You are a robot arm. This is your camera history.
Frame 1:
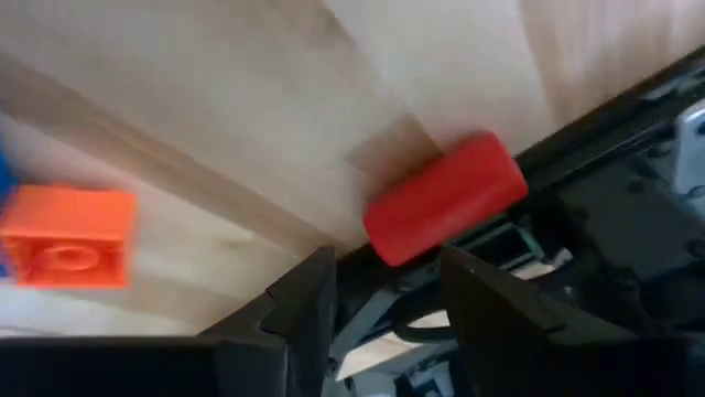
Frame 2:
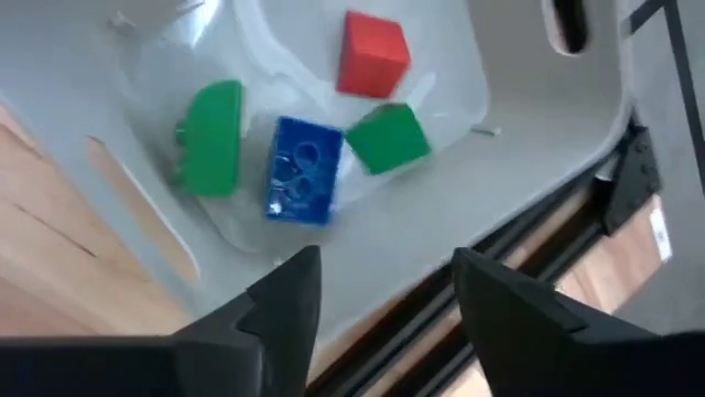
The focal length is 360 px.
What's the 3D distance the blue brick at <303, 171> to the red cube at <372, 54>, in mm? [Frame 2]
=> My estimate is 65 millimetres.
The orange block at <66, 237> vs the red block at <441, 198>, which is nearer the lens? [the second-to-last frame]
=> The orange block, it seems.
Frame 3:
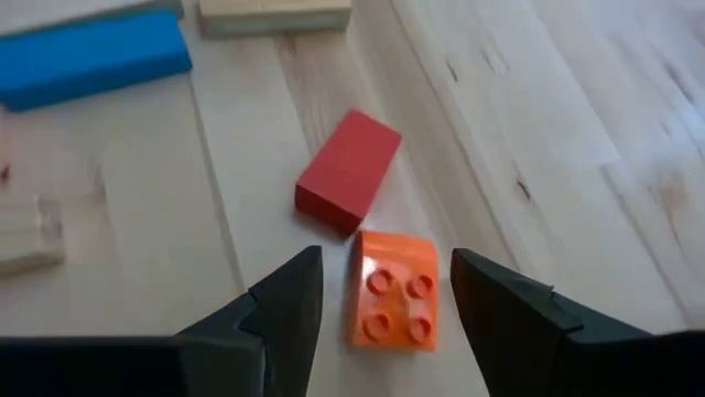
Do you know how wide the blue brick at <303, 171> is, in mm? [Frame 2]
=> Close to 31 millimetres.
